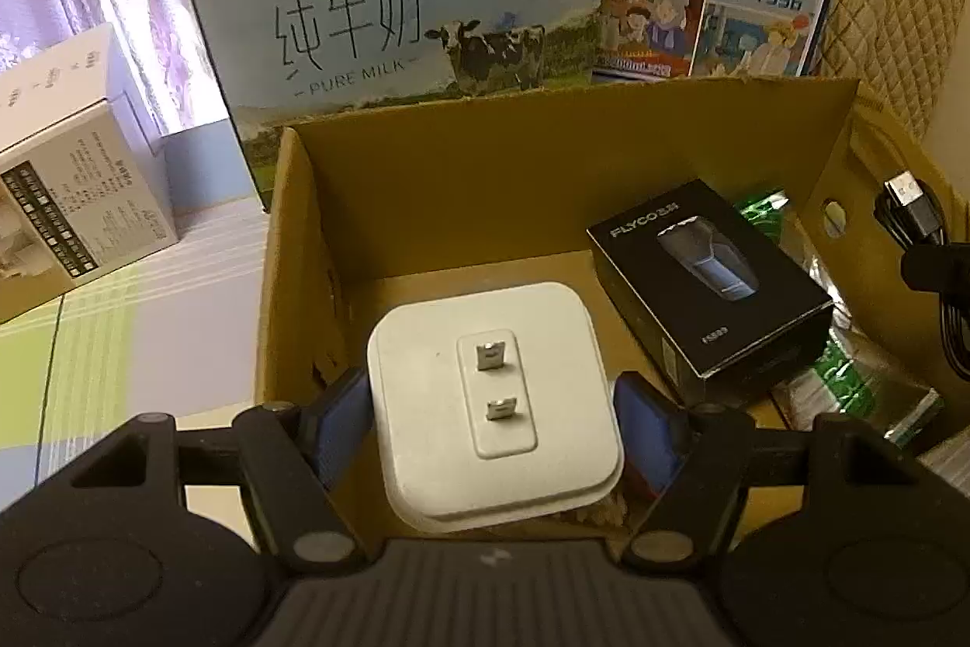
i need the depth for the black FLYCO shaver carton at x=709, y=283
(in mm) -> 269 mm
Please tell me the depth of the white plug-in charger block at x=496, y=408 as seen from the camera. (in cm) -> 12.7 cm
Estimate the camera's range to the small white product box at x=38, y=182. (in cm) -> 28.1 cm
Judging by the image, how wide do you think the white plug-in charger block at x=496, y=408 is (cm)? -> 5.6 cm
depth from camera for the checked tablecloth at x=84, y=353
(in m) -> 0.316 m
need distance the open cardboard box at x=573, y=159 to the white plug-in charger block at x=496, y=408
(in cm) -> 20.3 cm
